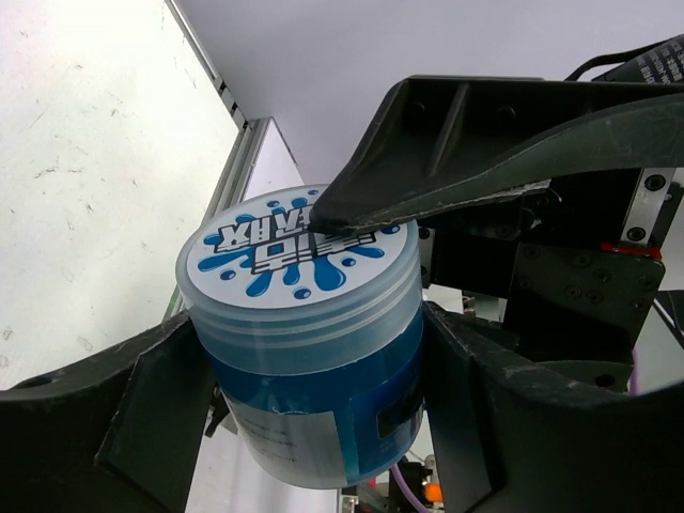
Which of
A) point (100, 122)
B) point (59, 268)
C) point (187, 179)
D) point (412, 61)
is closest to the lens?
point (59, 268)

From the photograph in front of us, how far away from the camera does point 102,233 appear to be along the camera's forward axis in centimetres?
30.5

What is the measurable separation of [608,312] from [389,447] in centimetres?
10.9

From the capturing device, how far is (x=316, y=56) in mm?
508

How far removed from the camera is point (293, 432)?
106 millimetres

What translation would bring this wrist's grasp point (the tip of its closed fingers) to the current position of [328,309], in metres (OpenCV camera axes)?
(0.004, -0.007, -0.062)

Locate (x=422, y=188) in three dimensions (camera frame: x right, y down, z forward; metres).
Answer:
(0.023, -0.019, 0.110)

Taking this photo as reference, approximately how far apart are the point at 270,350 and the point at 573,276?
0.427 feet

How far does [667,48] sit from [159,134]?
14.14 inches

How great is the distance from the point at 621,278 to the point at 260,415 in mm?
141

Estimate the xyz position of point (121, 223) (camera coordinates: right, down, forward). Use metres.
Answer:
(-0.164, -0.028, 0.323)

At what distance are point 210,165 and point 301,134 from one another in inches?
8.01

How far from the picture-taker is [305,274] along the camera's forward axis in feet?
0.312

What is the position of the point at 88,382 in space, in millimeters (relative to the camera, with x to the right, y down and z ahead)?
(-44, 22, 74)

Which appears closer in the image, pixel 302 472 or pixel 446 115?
pixel 302 472

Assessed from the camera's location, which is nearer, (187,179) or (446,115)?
(446,115)

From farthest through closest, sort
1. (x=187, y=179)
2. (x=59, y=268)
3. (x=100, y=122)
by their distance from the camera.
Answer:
(x=187, y=179) > (x=100, y=122) > (x=59, y=268)

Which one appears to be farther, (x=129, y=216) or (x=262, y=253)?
(x=129, y=216)

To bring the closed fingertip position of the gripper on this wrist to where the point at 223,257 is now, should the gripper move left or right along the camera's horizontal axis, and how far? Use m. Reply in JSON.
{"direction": "left", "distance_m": 0.023}

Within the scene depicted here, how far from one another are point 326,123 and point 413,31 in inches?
6.64

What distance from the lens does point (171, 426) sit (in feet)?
0.340

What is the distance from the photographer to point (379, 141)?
0.135m

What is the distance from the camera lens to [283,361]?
0.304ft

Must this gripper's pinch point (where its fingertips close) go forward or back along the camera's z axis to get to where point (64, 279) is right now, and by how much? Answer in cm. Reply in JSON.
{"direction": "forward", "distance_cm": 12.3}

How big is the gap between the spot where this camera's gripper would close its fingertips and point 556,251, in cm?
9.4

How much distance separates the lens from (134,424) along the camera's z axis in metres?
0.085

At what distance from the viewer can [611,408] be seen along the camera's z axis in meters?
0.043
